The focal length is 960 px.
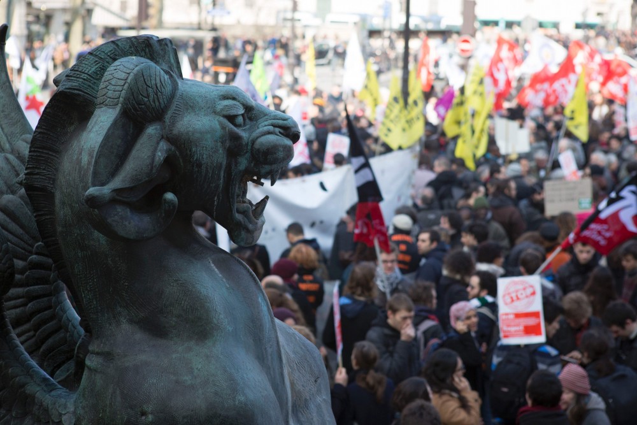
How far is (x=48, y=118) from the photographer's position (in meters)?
2.19

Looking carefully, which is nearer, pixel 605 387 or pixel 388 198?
pixel 605 387

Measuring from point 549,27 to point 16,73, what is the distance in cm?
4842

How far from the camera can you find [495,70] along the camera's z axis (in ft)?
72.6

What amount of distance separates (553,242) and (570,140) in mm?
7103

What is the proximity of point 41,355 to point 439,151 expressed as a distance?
49.4 feet

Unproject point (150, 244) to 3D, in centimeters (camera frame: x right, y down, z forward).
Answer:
(-38, 7, 216)

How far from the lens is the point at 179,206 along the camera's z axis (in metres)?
2.21

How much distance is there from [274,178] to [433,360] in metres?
3.44

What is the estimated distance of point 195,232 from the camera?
2.31 m

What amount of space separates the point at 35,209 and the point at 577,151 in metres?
14.9

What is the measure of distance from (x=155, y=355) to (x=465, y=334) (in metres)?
4.38

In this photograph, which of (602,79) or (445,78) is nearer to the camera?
(602,79)

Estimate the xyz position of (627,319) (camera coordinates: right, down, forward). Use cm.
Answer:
(221, 76, 683)

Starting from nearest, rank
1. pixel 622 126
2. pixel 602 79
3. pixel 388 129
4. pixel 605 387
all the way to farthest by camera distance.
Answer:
pixel 605 387 → pixel 388 129 → pixel 622 126 → pixel 602 79

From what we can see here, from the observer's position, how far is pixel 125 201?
2.05 meters

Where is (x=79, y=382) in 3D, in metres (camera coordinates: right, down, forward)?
(-0.61, 0.44, 2.45)

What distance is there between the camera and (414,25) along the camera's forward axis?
5291 cm

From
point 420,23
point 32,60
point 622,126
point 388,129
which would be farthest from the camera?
point 420,23

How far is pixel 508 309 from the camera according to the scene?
6.48m

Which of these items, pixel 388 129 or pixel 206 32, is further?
pixel 206 32

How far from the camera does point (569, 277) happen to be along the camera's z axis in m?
8.73

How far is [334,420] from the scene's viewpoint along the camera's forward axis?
2.65 m
